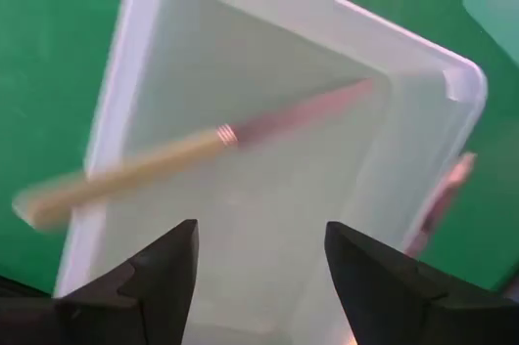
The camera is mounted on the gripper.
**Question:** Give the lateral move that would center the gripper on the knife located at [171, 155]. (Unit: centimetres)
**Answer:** 4.2 centimetres to the left

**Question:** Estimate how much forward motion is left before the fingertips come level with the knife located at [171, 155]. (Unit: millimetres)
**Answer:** approximately 60 millimetres

